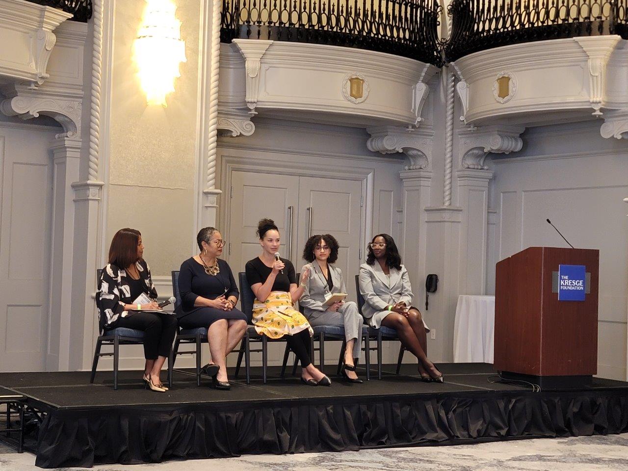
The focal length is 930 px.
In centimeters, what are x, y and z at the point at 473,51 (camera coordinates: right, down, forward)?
(139, -160, 810)

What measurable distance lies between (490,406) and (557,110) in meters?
2.87

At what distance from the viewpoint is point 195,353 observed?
735 centimetres

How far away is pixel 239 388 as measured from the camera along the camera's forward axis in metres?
5.62

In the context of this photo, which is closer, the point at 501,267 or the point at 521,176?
the point at 501,267

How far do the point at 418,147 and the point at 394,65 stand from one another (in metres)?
0.96

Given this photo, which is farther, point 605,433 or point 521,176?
point 521,176

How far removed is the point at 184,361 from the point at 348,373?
1793 mm

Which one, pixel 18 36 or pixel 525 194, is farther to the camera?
pixel 525 194

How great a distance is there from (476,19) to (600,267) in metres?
2.41

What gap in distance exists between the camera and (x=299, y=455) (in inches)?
199

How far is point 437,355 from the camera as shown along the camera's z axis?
8742mm

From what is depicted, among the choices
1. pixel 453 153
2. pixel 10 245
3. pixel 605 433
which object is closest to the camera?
pixel 605 433

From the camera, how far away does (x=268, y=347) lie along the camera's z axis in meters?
8.41

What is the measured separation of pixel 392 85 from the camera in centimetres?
817

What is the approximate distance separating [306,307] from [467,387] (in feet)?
4.01

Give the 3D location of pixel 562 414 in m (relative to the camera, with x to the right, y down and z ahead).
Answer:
(1.59, 1.15, 5.97)

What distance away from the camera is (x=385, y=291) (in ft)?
21.5

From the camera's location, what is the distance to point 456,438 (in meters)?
5.62

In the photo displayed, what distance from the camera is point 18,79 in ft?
22.2

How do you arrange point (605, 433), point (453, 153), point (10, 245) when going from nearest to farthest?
point (605, 433) < point (10, 245) < point (453, 153)

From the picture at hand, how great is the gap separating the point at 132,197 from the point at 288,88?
1.64 metres

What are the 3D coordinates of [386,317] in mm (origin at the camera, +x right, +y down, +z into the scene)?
(495, 555, 6316)
